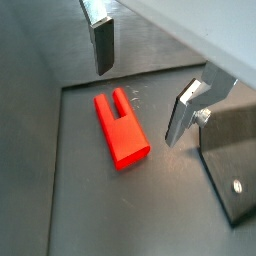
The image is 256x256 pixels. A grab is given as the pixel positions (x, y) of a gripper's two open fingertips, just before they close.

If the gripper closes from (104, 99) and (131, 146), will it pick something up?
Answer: No

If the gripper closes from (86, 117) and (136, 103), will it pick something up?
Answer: Yes

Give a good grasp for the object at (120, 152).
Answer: [[97, 138], [140, 118]]

